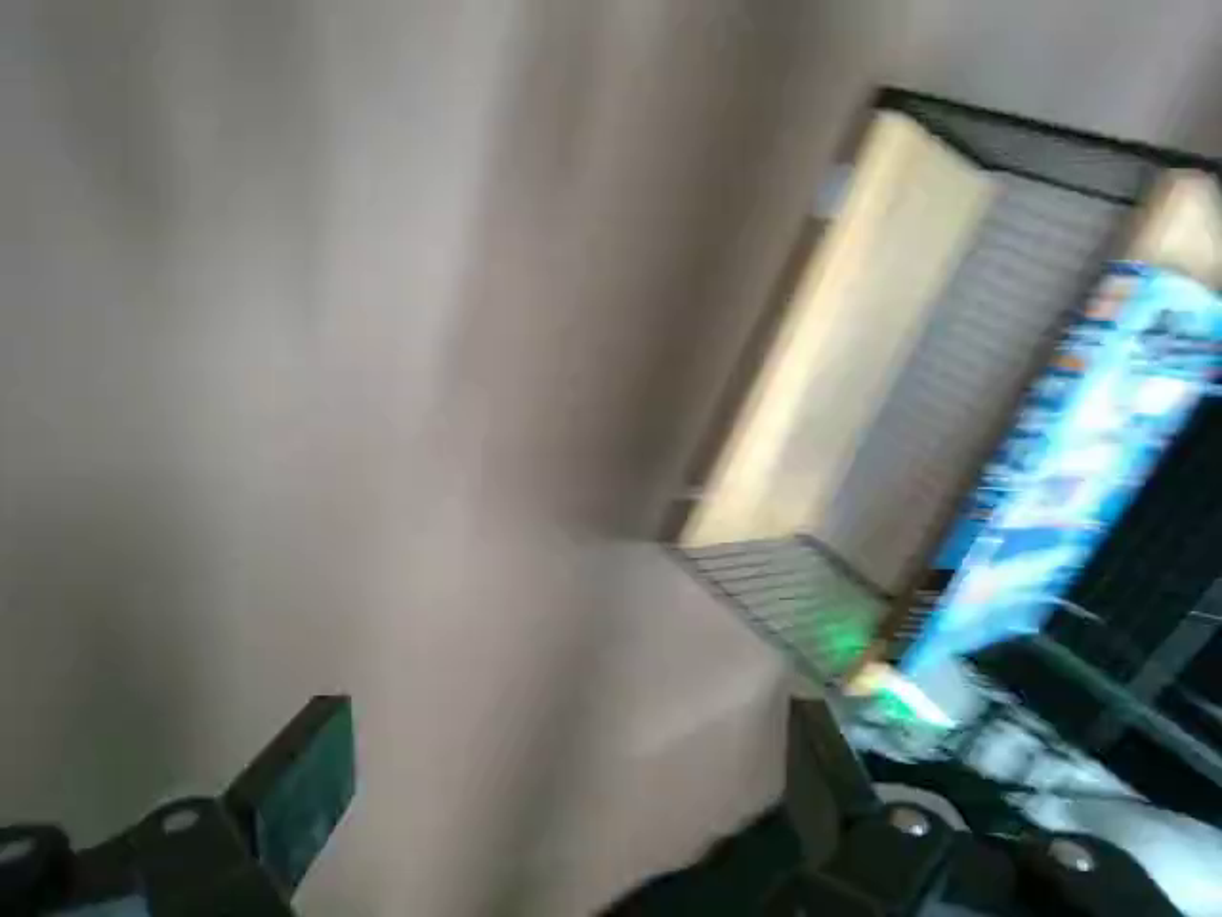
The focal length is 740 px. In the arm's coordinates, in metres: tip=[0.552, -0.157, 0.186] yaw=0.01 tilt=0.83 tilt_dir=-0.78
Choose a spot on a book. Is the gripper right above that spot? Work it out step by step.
Book: at (1060, 461)
Spot straight below the gripper: (285, 352)
Offset right in the picture ≈ 0.311 m
Offset up in the picture ≈ -0.099 m
Picture right, in the arm's axes = (cos(yaw), sin(yaw)) = (cos(0.01), sin(0.01)) = (1.000, 0.010)
Picture up, in the arm's axes = (-sin(yaw), cos(yaw)) = (-0.010, 1.000)
Move = offset right * picture right + offset up * picture up = 0.311 * (1.000, 0.010) + (-0.099) * (-0.010, 1.000) = (0.312, -0.096) m
New position = tip + move = (0.552, -0.157) + (0.312, -0.096) = (0.864, -0.253) m
Length of the move = sqrt(0.312^2 + (-0.096)^2) = 0.326 m
Lined up (within 0.02 m)? 0.326 >= 0.02, so no
